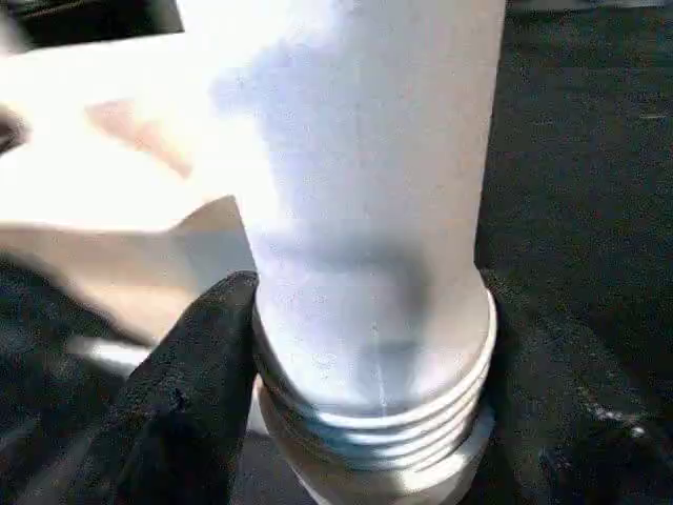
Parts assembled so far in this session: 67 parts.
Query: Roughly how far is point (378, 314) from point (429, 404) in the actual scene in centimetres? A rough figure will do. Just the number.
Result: 2
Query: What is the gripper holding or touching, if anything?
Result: A white cylindrical object with ridged rings
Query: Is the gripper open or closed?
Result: The gripper appears to be partly open, with its fingers on either side of an object.
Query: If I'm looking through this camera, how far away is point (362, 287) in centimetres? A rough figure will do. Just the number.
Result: 6
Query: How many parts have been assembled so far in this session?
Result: A total of 67 parts have been assembled so far.
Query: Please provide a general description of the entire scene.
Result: A white, roughly cylindrical object with several raised rings near its lower end stands between two dark gripper fingers. A very bright, overexposed pale shape appears on the left, and a dark surface fills the right side. The image is somewhat blurry and strongly lit.
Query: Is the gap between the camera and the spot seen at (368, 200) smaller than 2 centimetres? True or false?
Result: false
